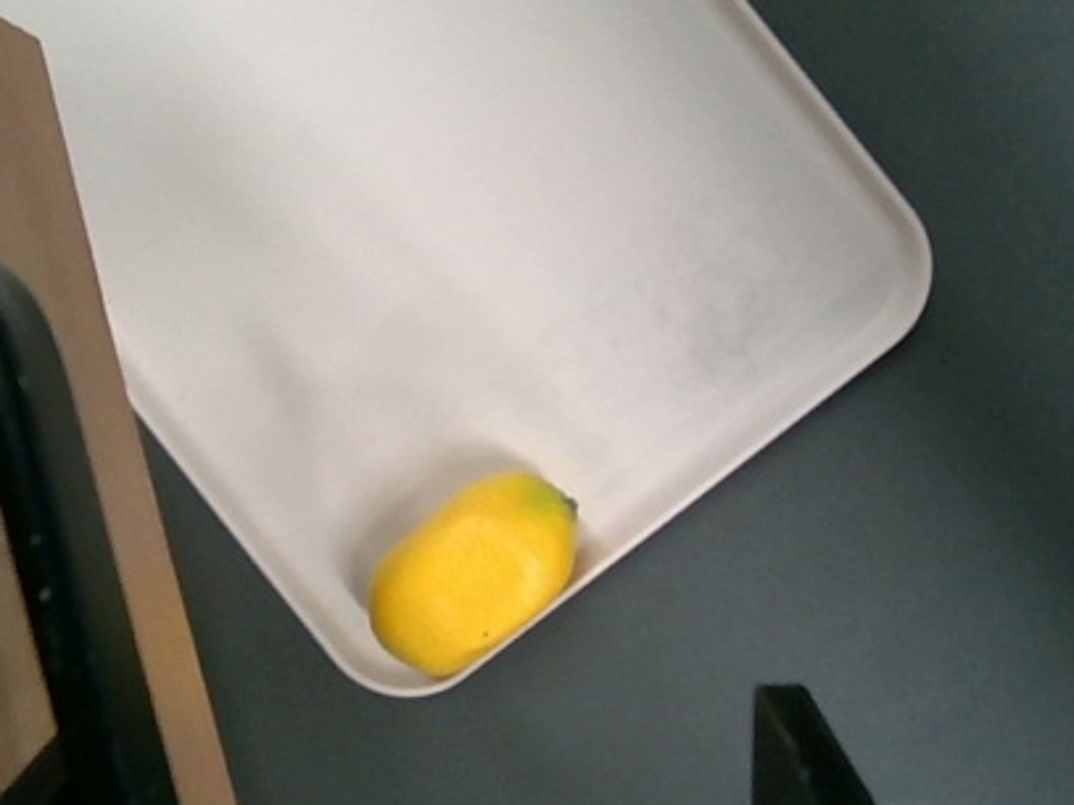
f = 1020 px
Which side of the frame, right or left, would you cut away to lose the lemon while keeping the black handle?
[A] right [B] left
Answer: [A] right
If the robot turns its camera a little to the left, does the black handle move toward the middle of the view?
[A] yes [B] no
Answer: [A] yes
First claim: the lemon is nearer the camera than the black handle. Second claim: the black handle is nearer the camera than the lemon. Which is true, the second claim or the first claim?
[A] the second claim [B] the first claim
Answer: [A] the second claim
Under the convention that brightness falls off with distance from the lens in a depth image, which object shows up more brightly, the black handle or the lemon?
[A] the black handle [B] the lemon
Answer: [A] the black handle
